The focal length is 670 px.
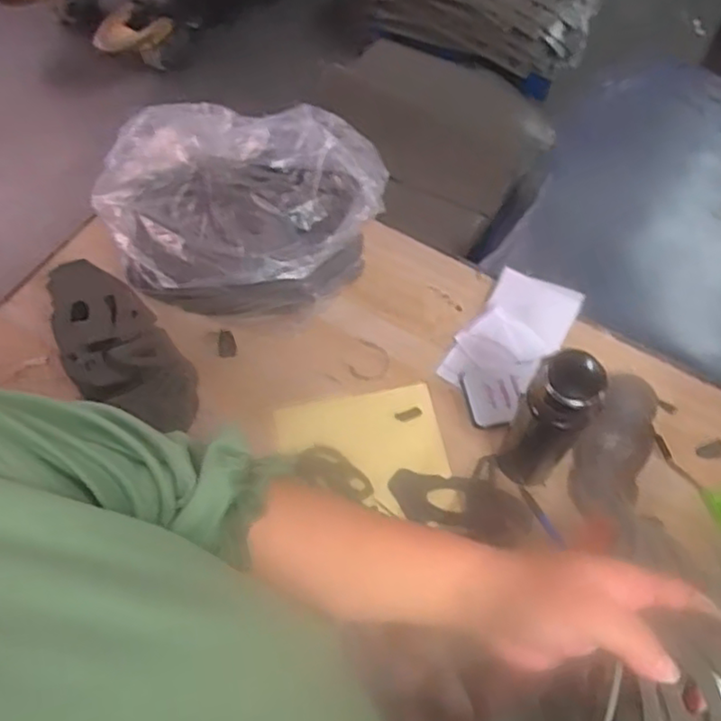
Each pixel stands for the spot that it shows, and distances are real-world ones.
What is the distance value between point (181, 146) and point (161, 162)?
40mm

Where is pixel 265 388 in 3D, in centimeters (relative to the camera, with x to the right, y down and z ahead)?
(-12.6, 4.0, 90.0)

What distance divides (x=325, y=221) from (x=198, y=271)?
0.172 metres

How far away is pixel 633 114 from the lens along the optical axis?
1.533 meters

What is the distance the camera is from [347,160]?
35.04 inches

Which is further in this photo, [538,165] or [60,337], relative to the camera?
[538,165]

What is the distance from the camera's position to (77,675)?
0.734 ft

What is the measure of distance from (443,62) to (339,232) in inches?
59.55

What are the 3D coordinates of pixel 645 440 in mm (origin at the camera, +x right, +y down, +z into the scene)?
(358, 101, 813)

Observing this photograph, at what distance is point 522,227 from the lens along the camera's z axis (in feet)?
4.908

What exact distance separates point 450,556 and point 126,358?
57.2cm

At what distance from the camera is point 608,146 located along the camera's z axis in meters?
1.509

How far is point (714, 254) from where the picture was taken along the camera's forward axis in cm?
130.8

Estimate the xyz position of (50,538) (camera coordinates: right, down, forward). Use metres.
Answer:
(-0.115, 0.067, 0.251)

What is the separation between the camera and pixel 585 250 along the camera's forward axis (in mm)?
1385

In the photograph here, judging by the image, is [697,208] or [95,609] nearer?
[95,609]

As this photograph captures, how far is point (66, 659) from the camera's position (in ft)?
0.737

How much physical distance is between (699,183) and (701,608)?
1297mm

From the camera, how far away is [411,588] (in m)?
0.360

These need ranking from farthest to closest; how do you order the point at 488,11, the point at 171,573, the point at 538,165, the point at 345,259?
the point at 488,11, the point at 538,165, the point at 345,259, the point at 171,573

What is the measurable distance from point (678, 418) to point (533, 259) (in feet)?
2.037

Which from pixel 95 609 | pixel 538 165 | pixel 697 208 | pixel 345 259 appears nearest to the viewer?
pixel 95 609
